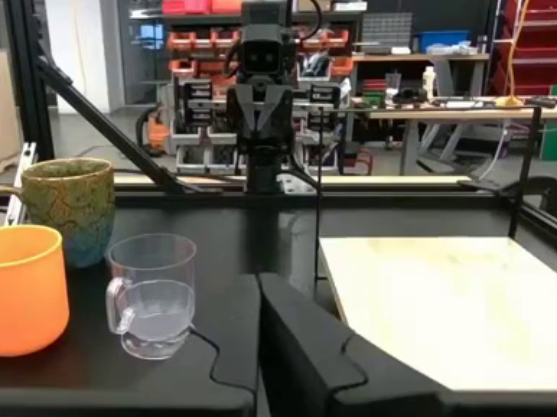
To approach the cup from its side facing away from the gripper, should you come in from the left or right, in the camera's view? left
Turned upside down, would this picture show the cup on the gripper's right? yes
